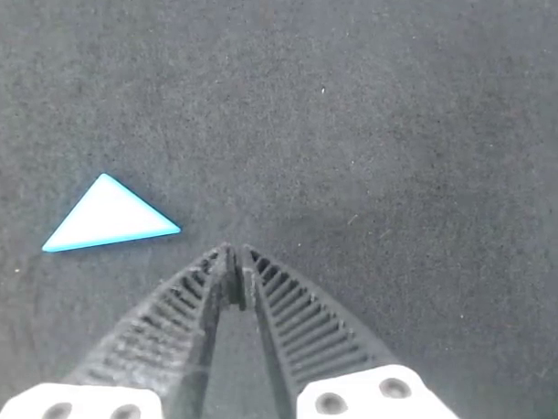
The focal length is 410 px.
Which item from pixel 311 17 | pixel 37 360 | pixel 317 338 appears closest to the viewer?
pixel 317 338

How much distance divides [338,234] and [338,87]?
0.192 feet

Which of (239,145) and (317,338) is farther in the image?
(239,145)

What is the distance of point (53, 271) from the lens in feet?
0.495

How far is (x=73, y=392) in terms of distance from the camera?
7.5 centimetres

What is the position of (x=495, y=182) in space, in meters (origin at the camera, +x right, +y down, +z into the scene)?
(0.082, -0.010, 0.161)

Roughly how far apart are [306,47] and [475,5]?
0.236ft

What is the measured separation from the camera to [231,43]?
0.166m

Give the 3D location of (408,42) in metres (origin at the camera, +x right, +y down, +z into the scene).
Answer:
(0.052, -0.067, 0.168)

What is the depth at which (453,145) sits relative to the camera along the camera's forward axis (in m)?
0.162

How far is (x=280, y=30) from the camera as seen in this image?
0.550ft

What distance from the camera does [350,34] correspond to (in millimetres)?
168

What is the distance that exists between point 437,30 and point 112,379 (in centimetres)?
16.8

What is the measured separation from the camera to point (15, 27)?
164 millimetres

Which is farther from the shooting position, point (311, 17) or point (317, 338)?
point (311, 17)

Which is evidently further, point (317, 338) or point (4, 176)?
point (4, 176)

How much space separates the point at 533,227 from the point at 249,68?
0.408ft

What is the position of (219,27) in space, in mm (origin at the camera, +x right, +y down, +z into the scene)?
(-24, -73, 167)

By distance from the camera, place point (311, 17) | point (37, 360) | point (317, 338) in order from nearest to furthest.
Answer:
point (317, 338)
point (37, 360)
point (311, 17)

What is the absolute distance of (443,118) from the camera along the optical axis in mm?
164

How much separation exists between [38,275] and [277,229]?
8.9 centimetres

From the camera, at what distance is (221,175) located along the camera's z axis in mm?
158

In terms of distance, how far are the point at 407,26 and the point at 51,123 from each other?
146 mm
